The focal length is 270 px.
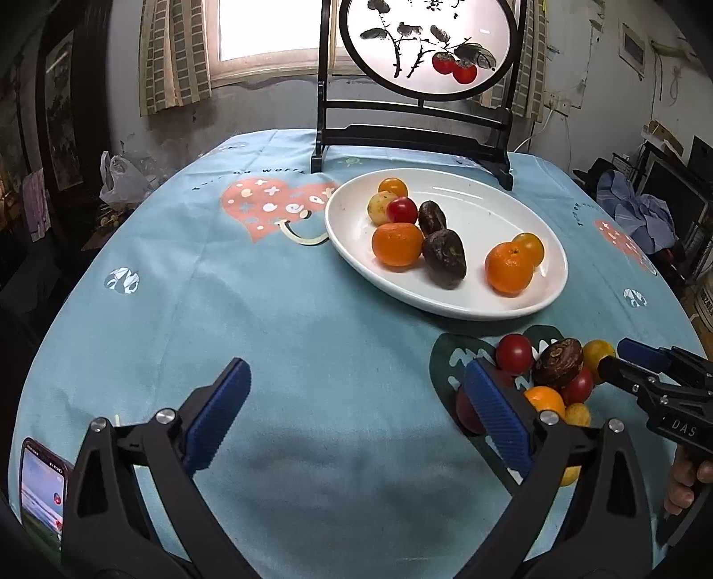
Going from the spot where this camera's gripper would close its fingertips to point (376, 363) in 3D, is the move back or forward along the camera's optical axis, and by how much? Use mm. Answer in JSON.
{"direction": "forward", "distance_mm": 46}

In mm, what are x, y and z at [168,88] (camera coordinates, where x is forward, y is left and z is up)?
(601, 657, 678)

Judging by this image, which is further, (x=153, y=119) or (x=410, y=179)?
(x=153, y=119)

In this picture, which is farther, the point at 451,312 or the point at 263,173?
the point at 263,173

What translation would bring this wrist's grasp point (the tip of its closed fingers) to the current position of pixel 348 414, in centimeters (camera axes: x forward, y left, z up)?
(2.0, 0.5, -4.4)

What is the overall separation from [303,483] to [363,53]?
55.3cm

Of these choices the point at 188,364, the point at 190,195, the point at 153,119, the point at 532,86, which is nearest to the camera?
the point at 188,364

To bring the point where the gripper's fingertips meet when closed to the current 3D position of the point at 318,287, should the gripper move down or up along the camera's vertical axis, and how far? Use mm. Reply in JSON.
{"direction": "up", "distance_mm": 31}

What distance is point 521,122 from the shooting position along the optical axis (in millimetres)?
869

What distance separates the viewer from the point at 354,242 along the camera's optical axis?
0.26 metres

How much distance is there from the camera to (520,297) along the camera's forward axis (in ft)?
0.70

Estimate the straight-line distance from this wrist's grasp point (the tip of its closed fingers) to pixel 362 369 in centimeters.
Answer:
4.8

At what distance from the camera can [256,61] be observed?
0.78 metres

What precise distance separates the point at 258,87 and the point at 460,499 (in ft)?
4.03

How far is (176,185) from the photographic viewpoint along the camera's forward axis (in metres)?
0.34

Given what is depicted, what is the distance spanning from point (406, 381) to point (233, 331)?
126mm

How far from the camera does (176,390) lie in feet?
0.47

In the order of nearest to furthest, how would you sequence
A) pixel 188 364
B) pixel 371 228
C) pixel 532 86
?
pixel 188 364 < pixel 371 228 < pixel 532 86

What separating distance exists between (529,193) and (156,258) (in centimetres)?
57.0

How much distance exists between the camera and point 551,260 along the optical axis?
0.23 meters

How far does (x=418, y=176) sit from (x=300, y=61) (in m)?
0.89

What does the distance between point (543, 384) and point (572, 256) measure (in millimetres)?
232

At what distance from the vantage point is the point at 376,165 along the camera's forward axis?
42.1cm

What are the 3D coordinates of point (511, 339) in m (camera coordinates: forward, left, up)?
(0.170, -0.110, -0.040)

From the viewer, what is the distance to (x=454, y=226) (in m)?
0.30

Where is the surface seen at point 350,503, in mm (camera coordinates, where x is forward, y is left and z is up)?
(111, 3, -118)

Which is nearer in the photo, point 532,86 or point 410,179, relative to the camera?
point 410,179
